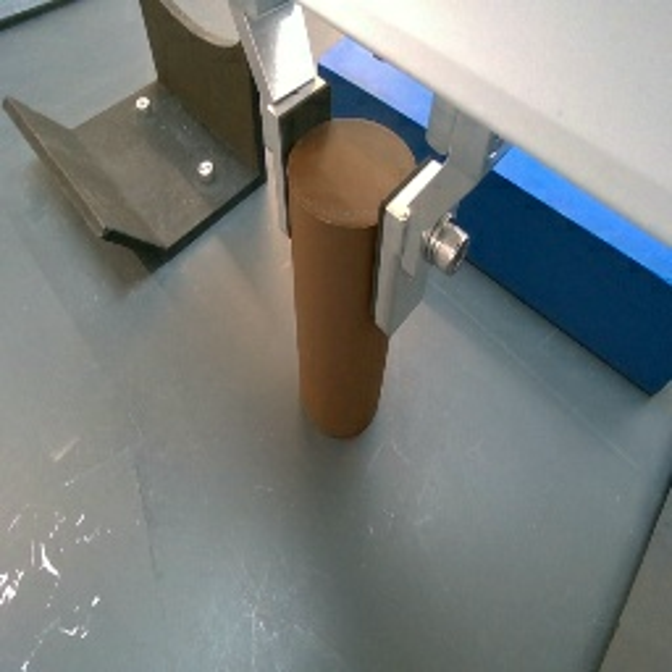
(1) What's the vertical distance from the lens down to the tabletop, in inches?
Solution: around 7.2 inches
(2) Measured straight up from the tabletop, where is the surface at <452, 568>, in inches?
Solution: around 0.0 inches
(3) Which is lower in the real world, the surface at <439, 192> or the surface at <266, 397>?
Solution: the surface at <266, 397>
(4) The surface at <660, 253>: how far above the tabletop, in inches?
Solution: around 1.9 inches
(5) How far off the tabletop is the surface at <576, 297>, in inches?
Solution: around 0.8 inches
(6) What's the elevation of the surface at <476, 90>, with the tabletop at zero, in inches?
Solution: around 5.7 inches
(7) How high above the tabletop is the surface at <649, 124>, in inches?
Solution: around 6.0 inches
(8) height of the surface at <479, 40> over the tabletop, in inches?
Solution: around 5.9 inches
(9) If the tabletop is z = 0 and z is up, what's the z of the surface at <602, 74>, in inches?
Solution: around 6.0 inches
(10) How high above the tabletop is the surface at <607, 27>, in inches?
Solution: around 6.2 inches
